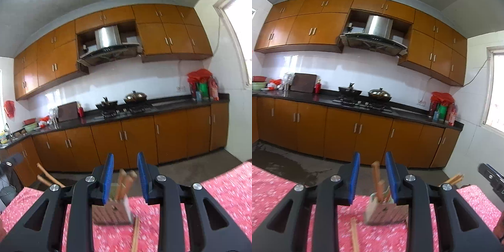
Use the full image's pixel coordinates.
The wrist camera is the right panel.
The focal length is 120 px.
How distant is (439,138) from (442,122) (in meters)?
0.284

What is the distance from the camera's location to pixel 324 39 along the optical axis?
1164 millimetres

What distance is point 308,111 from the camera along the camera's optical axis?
122.5 centimetres

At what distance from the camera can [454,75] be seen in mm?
1557

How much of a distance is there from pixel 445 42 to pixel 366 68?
4.389 ft

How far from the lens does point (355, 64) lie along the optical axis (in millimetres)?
1664

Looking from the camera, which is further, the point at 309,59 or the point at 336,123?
the point at 309,59

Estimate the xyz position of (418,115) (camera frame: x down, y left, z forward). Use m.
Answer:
(-0.162, -0.625, 1.818)

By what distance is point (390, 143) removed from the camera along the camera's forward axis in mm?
1499

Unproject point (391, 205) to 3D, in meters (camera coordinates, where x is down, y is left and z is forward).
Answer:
(0.188, -0.033, 0.244)

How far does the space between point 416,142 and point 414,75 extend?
108.9cm

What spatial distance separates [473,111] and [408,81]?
114.2 centimetres

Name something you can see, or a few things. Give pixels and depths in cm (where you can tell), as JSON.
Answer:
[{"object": "small slatted wooden holder", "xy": [386, 211], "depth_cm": 25.6}, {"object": "pink flowered cloth", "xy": [263, 197]}]

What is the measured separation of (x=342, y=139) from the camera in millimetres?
1390

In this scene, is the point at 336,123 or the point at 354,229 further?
the point at 336,123

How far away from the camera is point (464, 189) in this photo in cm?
50.9

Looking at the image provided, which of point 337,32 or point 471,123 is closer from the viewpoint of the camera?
point 337,32

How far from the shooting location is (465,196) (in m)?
0.450
